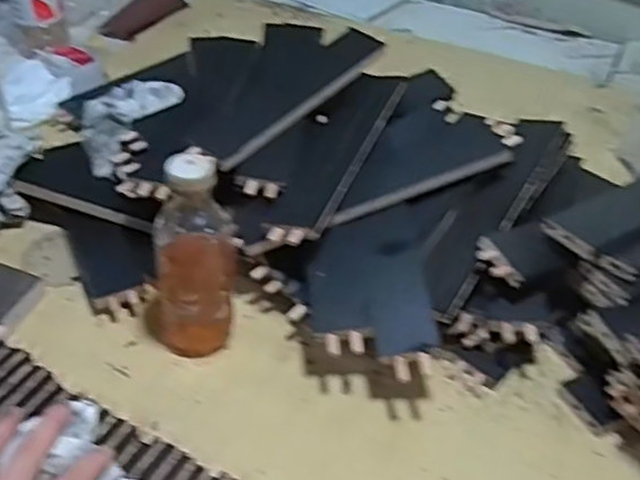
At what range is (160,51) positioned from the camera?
1.166 m

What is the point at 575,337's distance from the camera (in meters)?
0.731

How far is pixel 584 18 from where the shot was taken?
1306 millimetres

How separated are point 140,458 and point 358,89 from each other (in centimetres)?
50.4

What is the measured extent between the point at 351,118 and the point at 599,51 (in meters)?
0.689

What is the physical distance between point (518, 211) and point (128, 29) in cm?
85.7

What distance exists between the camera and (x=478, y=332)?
691mm

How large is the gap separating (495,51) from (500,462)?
2.781 ft

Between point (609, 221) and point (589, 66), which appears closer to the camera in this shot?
point (609, 221)

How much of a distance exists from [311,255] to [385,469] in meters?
0.213

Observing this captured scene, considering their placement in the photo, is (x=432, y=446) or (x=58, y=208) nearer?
(x=432, y=446)

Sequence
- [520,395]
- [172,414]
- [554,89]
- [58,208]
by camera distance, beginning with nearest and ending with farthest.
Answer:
[172,414] → [520,395] → [58,208] → [554,89]

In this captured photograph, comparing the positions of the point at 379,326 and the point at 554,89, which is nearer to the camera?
the point at 379,326

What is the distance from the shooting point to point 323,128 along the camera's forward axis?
79.3cm

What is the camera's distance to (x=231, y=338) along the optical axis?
0.707 m

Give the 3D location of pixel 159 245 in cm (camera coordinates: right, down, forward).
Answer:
(-14.2, 0.4, 60.6)

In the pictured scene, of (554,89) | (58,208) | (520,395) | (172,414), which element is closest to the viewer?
(172,414)

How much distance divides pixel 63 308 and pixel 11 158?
0.194m

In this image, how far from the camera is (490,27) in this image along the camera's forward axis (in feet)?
4.370

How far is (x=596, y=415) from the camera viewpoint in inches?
25.66

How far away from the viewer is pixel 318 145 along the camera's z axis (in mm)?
762

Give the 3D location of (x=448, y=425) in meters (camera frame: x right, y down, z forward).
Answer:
(0.116, 0.169, 0.648)

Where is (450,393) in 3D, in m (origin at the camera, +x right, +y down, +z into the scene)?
(0.123, 0.146, 0.680)
